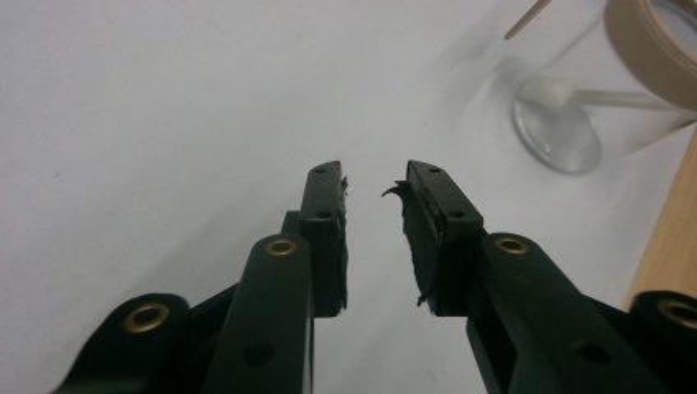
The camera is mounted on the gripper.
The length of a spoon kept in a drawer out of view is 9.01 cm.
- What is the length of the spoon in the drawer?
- 9.01 cm
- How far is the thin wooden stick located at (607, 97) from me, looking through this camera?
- Around 191 millimeters
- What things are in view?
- Black gripper, clear container with tan ring, thin sticks, white surface
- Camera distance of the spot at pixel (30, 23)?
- Around 186 millimeters
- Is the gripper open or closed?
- The gripper is open, with a gap between its fingers.
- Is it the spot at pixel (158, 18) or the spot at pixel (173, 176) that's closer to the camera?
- The spot at pixel (173, 176)
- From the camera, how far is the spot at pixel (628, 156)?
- Around 265 millimeters
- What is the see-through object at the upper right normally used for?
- It is normally used for holding or storing small things.
